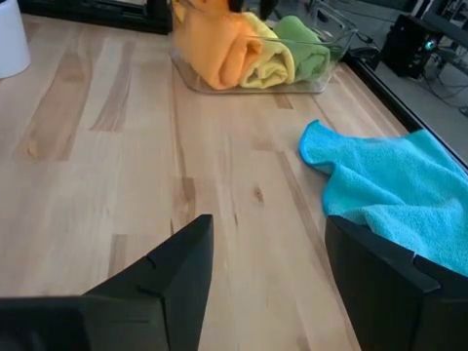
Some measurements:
Q1. If the end effector should aim straight at the orange towel located at x=217, y=43, what in-plane move is needed?
A1. left: 4.9 cm, up: 6.9 cm

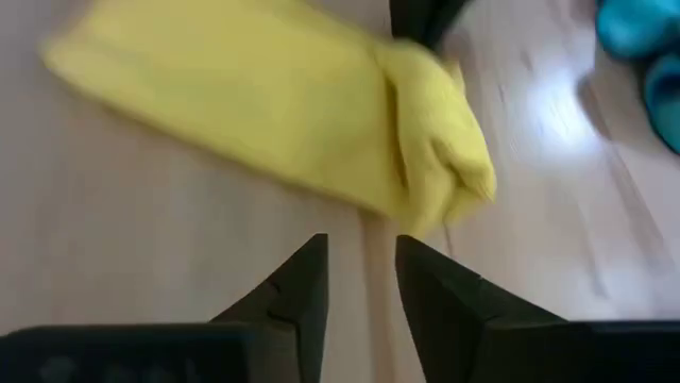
Q2. If the end effector should aim straight at the yellow towel located at x=326, y=104, what in-plane move is needed?
A2. left: 1.7 cm, up: 3.4 cm

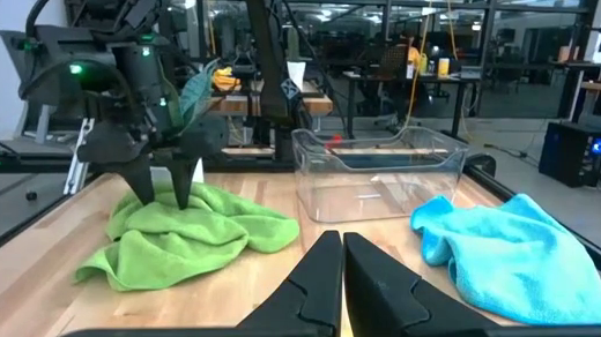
Q3. If the end effector should aim straight at the blue towel located at x=520, y=266, what in-plane move is needed?
A3. right: 21.7 cm, down: 17.5 cm

